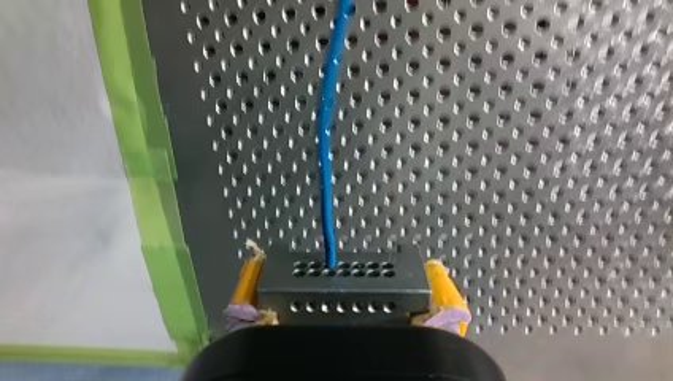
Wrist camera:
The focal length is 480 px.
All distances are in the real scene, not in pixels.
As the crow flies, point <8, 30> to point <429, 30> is 30.9 centimeters.
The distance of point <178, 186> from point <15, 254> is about 20.2 centimeters.
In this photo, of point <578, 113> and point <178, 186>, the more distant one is point <178, 186>.
